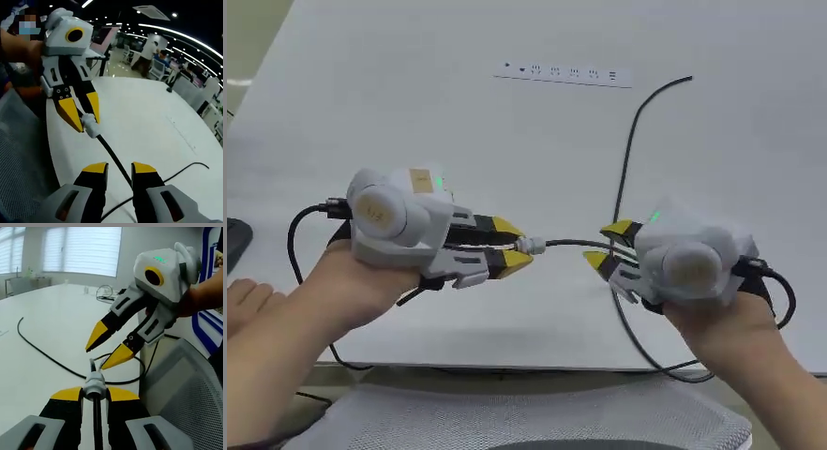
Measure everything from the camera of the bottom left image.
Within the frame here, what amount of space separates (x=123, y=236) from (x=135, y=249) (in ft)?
1.137

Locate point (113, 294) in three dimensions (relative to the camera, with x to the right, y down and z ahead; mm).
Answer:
(31, -534, 1490)

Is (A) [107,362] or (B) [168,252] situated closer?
(B) [168,252]

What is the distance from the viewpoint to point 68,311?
30.43 inches

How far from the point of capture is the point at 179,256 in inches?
4.67

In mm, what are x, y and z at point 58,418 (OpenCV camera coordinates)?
(-30, 50, 62)

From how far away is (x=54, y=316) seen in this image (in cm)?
66.2

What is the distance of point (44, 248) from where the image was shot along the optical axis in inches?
82.81

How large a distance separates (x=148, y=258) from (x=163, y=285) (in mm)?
37

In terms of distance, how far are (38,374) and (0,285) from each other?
3.720m

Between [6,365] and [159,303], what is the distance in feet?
1.410

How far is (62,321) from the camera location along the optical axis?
2.062 feet

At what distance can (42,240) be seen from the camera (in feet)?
6.568

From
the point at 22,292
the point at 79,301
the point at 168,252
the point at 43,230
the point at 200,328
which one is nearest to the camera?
the point at 168,252

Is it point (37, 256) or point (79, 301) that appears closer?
point (79, 301)

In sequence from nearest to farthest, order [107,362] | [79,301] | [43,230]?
[107,362] → [79,301] → [43,230]

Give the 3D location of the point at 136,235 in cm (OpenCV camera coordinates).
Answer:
(54.1, -182.9, 173.3)

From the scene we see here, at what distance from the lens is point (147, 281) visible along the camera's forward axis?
0.502ft

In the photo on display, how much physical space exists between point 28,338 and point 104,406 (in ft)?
1.288

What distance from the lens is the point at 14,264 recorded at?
93.33 inches

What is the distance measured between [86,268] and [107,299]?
1.486m

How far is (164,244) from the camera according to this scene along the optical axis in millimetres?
1700

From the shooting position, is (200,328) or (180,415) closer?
(180,415)
